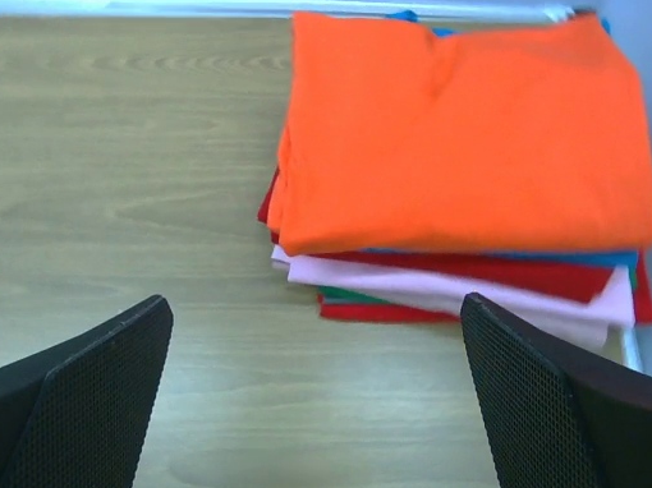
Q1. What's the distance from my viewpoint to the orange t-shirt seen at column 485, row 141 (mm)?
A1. 314 millimetres.

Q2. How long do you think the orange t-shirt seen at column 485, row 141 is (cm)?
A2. 23.3 centimetres.

